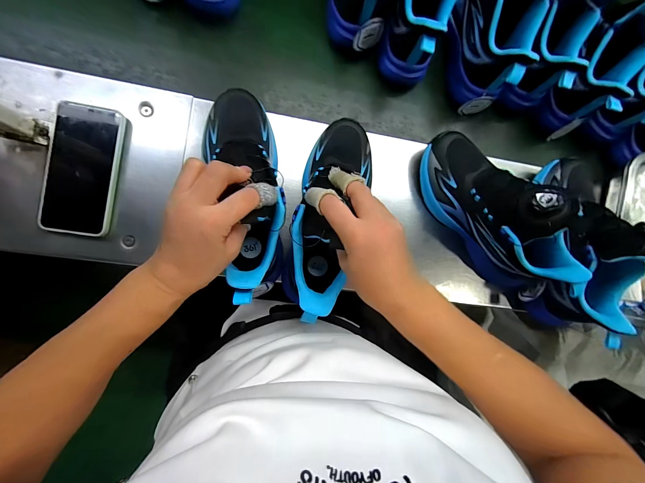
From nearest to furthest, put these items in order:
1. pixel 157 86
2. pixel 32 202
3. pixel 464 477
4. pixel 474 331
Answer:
pixel 464 477 → pixel 474 331 → pixel 32 202 → pixel 157 86

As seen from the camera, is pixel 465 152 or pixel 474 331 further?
pixel 465 152

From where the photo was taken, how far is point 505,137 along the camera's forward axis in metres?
0.471

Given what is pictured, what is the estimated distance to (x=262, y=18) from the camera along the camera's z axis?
407mm

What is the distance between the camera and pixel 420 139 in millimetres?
437

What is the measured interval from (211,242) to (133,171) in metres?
0.227

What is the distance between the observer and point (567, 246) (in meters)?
0.356

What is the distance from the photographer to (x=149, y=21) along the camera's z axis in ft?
1.262

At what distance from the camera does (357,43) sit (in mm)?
388

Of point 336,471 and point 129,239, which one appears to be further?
point 129,239

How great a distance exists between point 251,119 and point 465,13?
361mm

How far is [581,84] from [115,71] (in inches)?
26.13

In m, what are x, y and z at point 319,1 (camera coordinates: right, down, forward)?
(-0.004, -0.364, 0.411)

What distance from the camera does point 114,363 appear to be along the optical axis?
0.218 metres

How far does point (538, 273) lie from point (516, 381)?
0.177 metres

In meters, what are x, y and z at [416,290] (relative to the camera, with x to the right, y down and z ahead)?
(0.082, 0.043, 0.237)

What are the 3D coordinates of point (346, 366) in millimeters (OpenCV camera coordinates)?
(22, 115, 248)

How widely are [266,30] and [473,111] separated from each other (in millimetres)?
347

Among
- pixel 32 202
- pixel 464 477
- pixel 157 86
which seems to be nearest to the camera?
pixel 464 477

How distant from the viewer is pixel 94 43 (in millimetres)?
372

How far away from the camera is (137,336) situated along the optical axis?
0.222 metres

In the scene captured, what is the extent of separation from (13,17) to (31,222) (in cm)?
31.4

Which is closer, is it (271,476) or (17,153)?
(271,476)
